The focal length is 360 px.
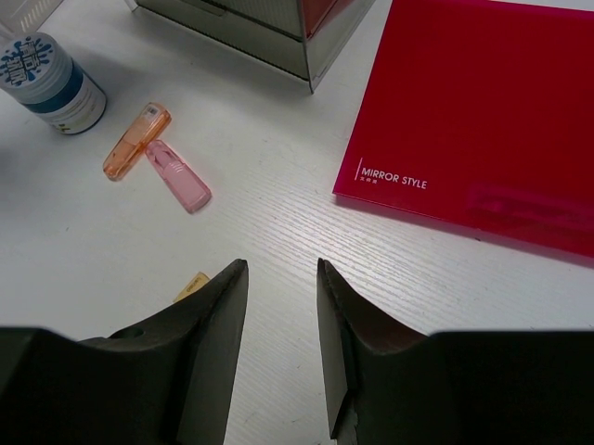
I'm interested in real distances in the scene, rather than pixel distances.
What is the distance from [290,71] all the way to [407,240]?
196 mm

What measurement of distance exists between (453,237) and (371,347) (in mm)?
250

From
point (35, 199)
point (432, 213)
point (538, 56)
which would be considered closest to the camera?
point (432, 213)

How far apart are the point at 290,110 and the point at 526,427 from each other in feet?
1.126

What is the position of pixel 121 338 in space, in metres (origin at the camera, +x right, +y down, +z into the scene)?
(-0.034, 0.021, 0.070)

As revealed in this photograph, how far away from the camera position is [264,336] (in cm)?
28.4

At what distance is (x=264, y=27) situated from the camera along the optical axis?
12.12 inches

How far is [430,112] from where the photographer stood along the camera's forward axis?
1.037 feet

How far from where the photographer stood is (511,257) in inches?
10.91

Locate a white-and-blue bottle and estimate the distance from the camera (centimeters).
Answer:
(51, 83), 31.7 centimeters

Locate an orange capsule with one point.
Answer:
(135, 139)

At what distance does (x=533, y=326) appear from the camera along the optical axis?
0.260 meters

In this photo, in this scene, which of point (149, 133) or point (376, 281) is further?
point (149, 133)

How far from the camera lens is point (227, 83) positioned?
36.7 centimetres

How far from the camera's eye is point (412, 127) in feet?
1.027

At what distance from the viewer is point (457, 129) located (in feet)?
1.007

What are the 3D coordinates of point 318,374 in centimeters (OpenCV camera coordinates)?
(1.6, 10.9, 27.0)

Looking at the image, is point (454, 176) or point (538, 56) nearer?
point (454, 176)

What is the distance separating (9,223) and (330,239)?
0.311 m
